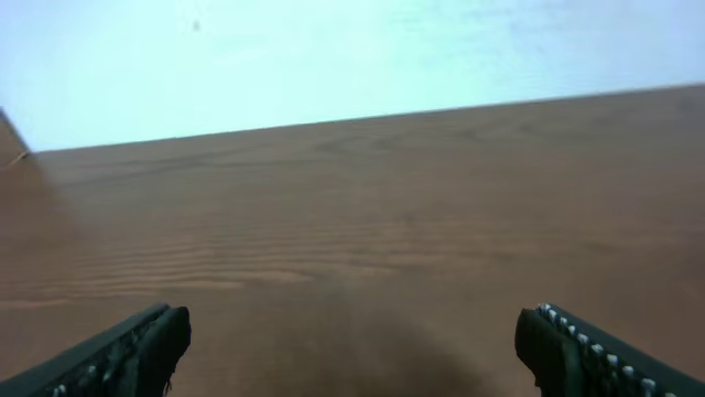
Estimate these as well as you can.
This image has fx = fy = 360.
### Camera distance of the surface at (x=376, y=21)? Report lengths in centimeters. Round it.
52 centimetres

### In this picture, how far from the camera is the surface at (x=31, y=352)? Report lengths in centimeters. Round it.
28 centimetres

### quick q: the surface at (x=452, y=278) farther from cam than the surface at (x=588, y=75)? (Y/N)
N

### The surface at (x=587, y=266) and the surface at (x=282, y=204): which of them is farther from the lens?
the surface at (x=282, y=204)

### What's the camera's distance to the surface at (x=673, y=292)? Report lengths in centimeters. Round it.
27 centimetres

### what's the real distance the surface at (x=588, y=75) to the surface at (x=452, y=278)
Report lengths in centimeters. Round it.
49 centimetres

